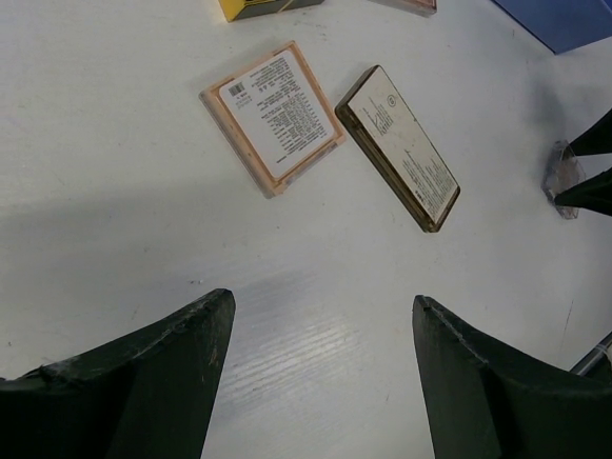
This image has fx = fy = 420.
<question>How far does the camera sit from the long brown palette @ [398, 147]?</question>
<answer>Roughly 30.8 centimeters.</answer>
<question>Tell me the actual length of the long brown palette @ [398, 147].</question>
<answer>Approximately 12.9 centimeters.</answer>
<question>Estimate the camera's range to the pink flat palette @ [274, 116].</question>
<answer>It's roughly 24.4 centimeters from the lens.</answer>
